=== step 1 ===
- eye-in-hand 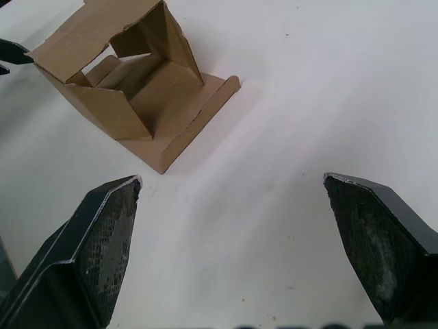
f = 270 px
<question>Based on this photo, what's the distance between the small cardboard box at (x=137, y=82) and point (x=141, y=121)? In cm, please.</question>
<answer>8.1</answer>
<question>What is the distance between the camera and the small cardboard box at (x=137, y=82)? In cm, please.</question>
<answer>25.5</answer>
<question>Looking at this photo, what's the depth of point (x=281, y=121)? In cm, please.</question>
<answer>18.0</answer>
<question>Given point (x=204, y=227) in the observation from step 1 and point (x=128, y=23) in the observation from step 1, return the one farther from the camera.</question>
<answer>point (x=128, y=23) in the observation from step 1</answer>
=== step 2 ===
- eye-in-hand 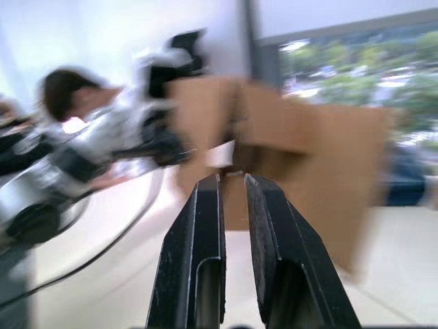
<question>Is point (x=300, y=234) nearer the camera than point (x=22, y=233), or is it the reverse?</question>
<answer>point (x=300, y=234)</answer>
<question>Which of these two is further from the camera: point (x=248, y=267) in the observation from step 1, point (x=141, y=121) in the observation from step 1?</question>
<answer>point (x=141, y=121) in the observation from step 1</answer>
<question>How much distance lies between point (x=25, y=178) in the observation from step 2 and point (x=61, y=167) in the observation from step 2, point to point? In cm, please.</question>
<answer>4.4</answer>
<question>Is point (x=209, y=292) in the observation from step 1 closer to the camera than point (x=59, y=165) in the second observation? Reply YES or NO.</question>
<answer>YES.</answer>
